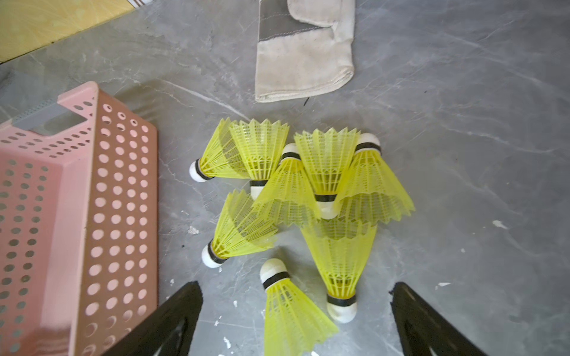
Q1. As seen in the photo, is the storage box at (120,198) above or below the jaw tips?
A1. above

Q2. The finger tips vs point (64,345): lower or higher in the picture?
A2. higher

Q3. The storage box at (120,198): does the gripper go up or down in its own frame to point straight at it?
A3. down

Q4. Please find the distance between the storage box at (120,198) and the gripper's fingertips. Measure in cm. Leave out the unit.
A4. 22.3

